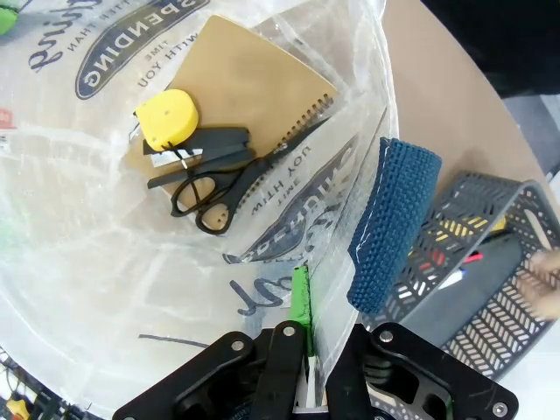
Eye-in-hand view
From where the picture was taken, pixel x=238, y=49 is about 6.0 in away.
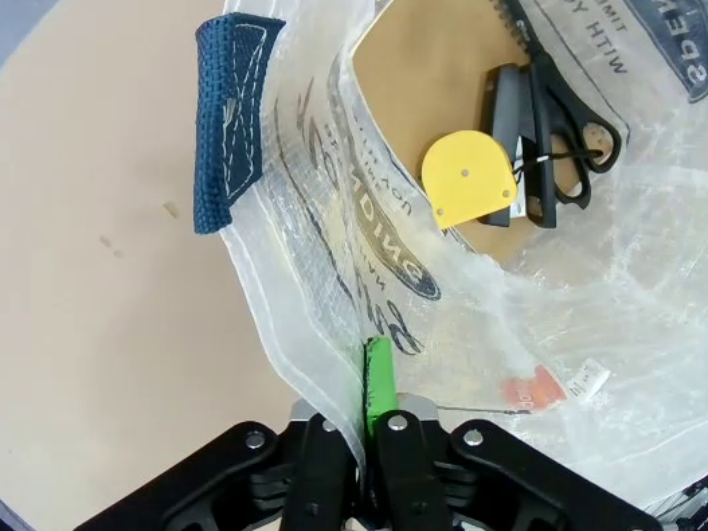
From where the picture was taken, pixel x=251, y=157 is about 4.1 in away.
